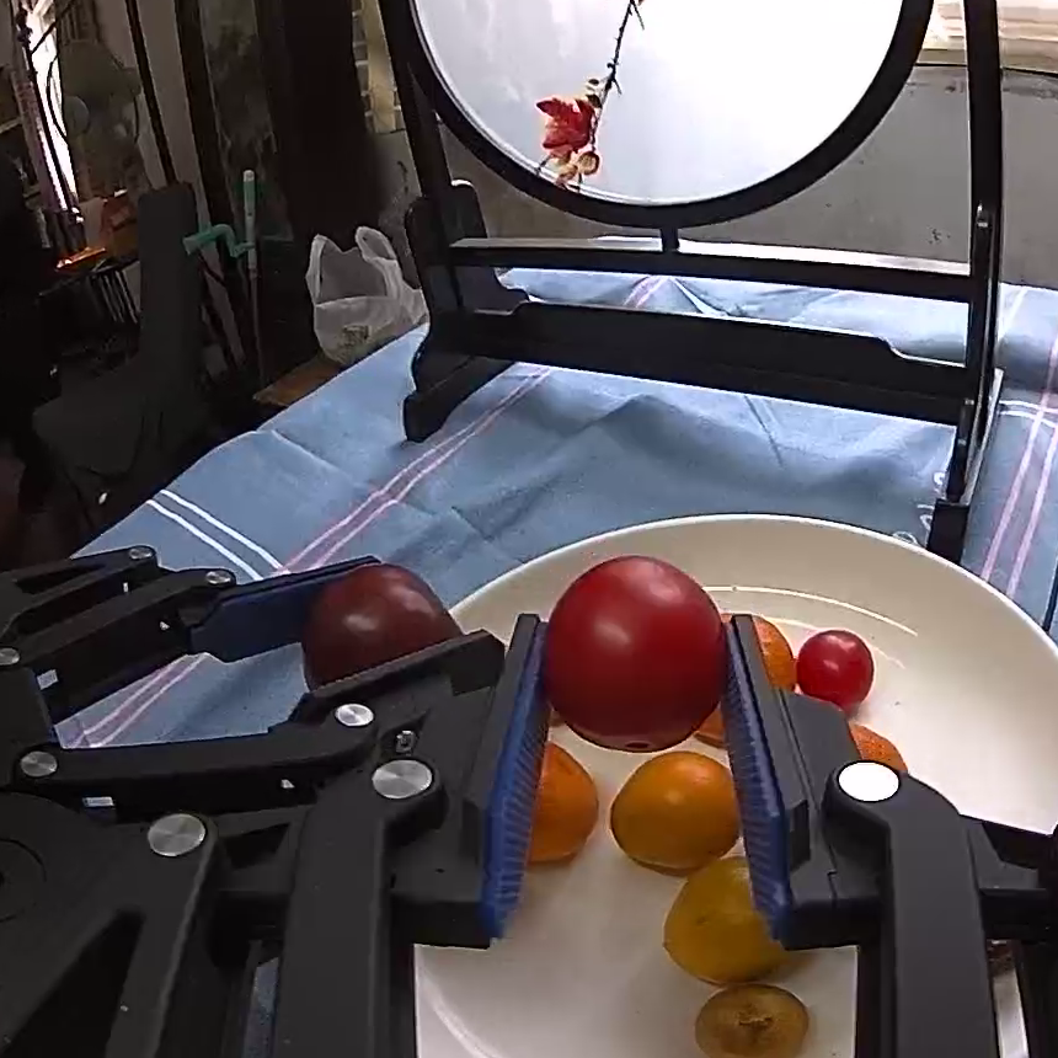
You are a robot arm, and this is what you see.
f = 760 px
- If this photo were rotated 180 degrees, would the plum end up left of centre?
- No.
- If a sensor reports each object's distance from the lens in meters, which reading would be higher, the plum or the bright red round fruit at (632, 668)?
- The plum.
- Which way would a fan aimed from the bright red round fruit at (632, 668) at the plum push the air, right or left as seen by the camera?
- Left.
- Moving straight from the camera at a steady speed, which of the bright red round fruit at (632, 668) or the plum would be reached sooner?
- The bright red round fruit.
